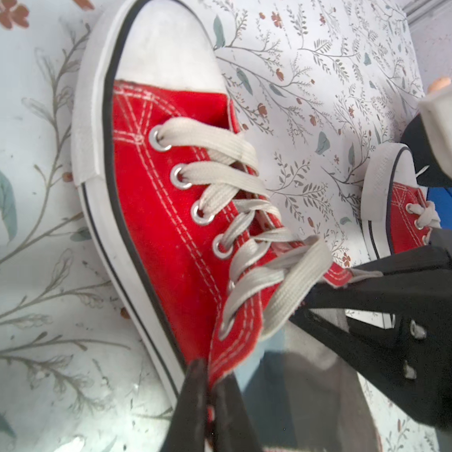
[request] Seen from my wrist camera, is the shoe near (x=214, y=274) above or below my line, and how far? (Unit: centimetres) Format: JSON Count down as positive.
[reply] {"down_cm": -1.4}
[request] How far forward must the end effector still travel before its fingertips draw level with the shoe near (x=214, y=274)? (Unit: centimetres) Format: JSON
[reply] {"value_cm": 3.5}
